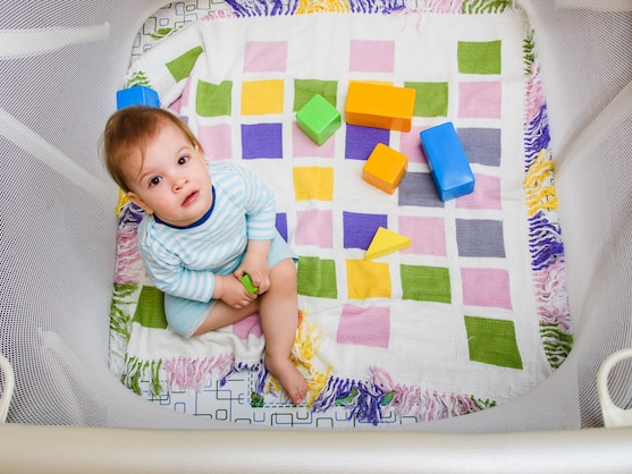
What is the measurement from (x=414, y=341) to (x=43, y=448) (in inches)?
24.5

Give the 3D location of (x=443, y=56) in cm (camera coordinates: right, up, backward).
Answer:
(25, 36, -122)

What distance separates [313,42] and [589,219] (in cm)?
63

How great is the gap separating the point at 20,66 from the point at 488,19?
2.85 ft

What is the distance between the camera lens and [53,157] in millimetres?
980

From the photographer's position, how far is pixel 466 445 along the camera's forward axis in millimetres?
575

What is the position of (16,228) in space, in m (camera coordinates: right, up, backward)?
(-0.43, 0.01, -0.87)

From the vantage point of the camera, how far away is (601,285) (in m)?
0.89

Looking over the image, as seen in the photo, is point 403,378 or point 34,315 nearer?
point 34,315

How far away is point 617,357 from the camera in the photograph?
0.62 meters

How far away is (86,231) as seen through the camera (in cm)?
103

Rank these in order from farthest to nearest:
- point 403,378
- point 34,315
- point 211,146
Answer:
1. point 211,146
2. point 403,378
3. point 34,315

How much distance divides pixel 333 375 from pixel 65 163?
1.85ft

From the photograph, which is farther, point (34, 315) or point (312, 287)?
point (312, 287)

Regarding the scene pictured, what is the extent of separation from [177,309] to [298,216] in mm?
280

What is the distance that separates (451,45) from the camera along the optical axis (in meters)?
1.22

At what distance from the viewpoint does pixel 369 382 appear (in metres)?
1.01

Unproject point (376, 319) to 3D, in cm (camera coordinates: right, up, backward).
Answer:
(10, -14, -105)

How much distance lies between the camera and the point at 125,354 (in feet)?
3.49

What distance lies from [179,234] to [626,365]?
0.62m

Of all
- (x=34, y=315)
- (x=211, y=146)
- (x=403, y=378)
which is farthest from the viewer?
(x=211, y=146)

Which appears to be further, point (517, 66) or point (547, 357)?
point (517, 66)

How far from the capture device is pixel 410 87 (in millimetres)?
1207
